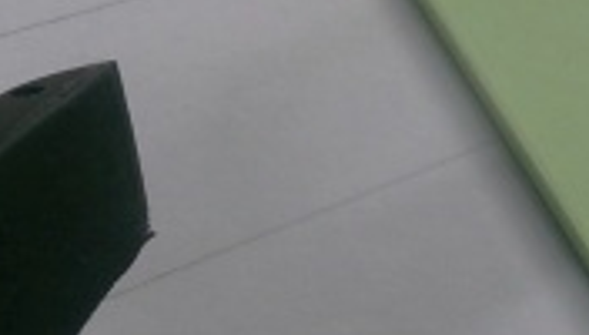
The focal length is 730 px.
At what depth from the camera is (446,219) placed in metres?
0.202

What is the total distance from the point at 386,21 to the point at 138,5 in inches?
3.04

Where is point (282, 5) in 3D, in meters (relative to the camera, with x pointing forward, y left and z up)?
(0.238, 0.003, 0.052)

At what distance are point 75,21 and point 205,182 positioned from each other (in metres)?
0.068

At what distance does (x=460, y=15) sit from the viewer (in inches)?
9.27

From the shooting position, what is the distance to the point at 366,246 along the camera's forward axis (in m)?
0.198

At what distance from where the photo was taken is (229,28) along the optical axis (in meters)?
0.233

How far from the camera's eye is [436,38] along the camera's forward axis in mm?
232

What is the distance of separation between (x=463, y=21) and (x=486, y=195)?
0.208ft

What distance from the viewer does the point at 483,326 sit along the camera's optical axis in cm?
18.6

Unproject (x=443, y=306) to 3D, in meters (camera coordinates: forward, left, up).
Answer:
(0.189, -0.040, -0.037)

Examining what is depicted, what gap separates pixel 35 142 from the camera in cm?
7.9

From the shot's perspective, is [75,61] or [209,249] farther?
[75,61]

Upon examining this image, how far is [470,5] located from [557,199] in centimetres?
7.8

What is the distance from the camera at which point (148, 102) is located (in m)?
0.220

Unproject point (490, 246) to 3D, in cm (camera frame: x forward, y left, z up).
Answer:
(19.7, -5.5, -2.2)

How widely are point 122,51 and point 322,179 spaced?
7.2 centimetres

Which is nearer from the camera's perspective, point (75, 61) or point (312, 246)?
point (312, 246)

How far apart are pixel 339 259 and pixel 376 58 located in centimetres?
6.8

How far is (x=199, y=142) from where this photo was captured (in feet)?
0.701
